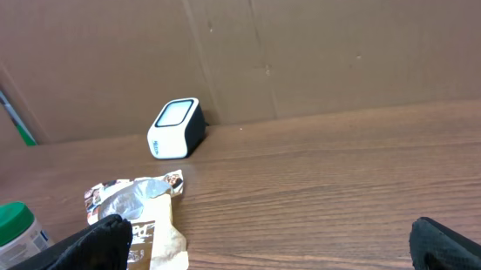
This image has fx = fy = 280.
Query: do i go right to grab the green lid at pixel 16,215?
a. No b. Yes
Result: a.
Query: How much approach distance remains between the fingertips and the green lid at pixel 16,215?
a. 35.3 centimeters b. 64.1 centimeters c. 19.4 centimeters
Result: c.
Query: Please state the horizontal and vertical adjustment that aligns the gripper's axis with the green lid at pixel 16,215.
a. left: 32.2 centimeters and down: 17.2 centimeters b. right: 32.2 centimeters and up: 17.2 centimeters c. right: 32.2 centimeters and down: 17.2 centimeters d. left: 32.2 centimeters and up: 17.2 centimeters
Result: a.
